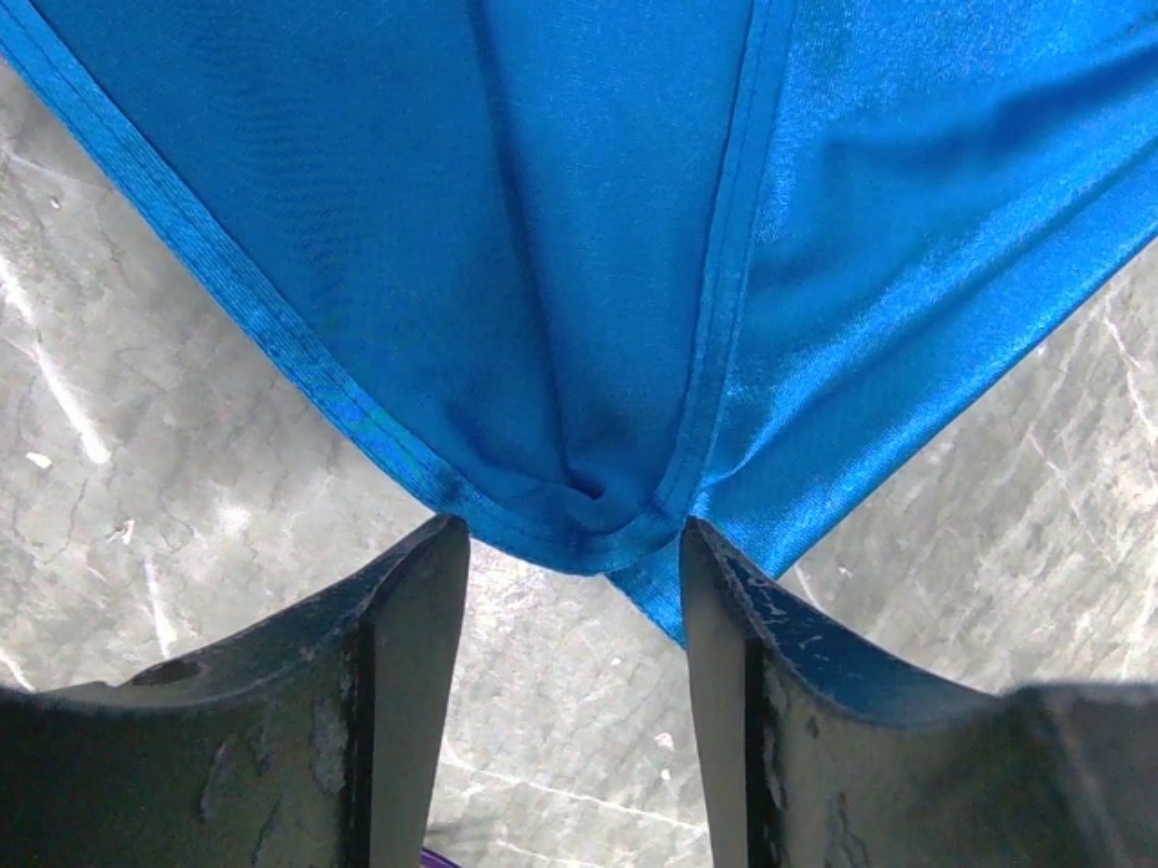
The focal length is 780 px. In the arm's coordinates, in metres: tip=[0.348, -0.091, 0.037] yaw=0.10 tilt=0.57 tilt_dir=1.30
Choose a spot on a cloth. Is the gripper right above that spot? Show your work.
Cloth: at (639, 248)
Where the gripper would land: (555, 495)
Offset right in the picture ≈ 0.018 m
Offset up in the picture ≈ 0.049 m
Picture right, in the arm's axes = (cos(yaw), sin(yaw)) = (cos(0.10), sin(0.10)) = (0.995, 0.100)
Picture up, in the arm's axes = (-sin(yaw), cos(yaw)) = (-0.100, 0.995)
Move = offset right × picture right + offset up × picture up = 0.018 × (0.995, 0.100) + 0.049 × (-0.100, 0.995) = (0.013, 0.051) m
Target = tip + move = (0.348, -0.091) + (0.013, 0.051) = (0.361, -0.040) m
Length of the move = √(0.013² + 0.051²) = 0.053 m
Lined up (within 0.02 m)? 0.053 ≥ 0.02, so no
